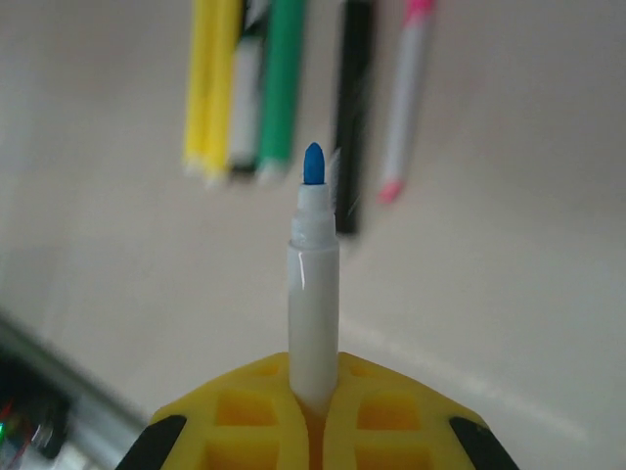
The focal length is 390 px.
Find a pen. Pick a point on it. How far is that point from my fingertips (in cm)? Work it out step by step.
Where the fingertips would meet: at (316, 372), depth ≈ 9.4 cm
Pen: at (412, 51), depth ≈ 15.6 cm
Ahead = object depth − fingertip depth = 15.6 − 9.4 = 6.2 cm
Right of the fingertips ≈ 4.0 cm
Down from the fingertips ≈ -10.9 cm
Distance = √(ahead² + right² + down²) = √(6.2² + 4.0² + (-10.9)²) = 13.2 cm
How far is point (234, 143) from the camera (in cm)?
19.3
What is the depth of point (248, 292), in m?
0.216
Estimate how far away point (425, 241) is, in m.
0.169
